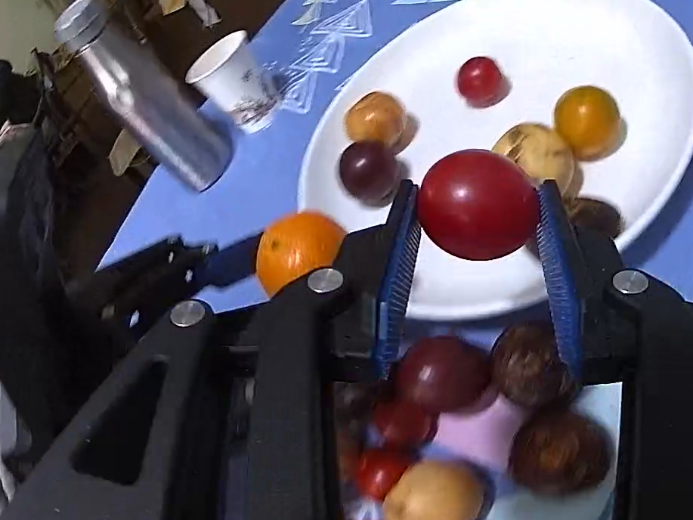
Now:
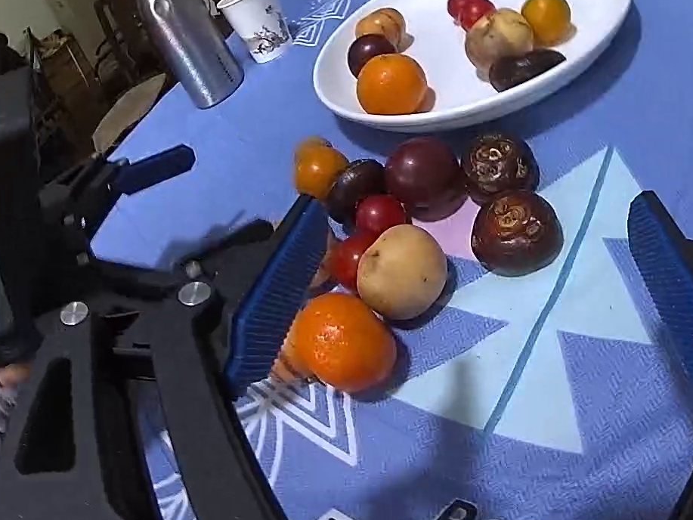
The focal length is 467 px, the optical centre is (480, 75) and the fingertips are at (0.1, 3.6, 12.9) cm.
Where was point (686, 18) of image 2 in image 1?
out of view
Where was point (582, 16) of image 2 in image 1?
[633, 105]
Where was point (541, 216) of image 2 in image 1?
[592, 452]
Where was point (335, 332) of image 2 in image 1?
out of view
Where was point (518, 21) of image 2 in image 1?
[553, 149]
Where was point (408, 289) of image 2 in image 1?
out of view
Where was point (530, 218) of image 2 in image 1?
[578, 456]
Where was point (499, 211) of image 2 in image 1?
[540, 443]
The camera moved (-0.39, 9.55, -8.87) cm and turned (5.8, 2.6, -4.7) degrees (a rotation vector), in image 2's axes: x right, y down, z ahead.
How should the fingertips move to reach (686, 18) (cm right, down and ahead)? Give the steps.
Match in image 1: out of view, so can't triangulate
Depth by eye ≈ 32.7 cm
Right of the camera ≈ 15.6 cm
Down from the camera ≈ -4.4 cm
Offset = (right, down, depth) - fingertips = (15.6, -4.4, 32.7) - (0.1, 3.6, 12.9) = (15.5, -8.0, 19.8) cm
Would closing now pinch that exact spot? no
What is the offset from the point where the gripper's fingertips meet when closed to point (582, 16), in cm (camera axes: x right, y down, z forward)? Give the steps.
Match in image 1: (633, 105)
Lens distortion: small
Corrected for the turn = (633, 105) rotated by (-5.8, -2.6, 4.7) degrees = (607, 164)
Shift in y = 164 - 16 = 148 px
Pixels from centre = 164 - 75 = 89 px
Depth = (focal length * move down - pixels from centre * move ahead) / shift = (467 * 9.55 - 89 * (-8.87)) / 148 = (4459.85 - (-789.43)) / 148 = 5249.28 / 148 = 35.5 cm
Right of the camera ≈ 7.9 cm
Down from the camera ≈ -4.6 cm
Offset = (right, down, depth) - fingertips = (7.9, -4.6, 35.5) - (0.1, 3.6, 12.9) = (7.8, -8.2, 22.6) cm
Would closing now pinch that exact spot? no
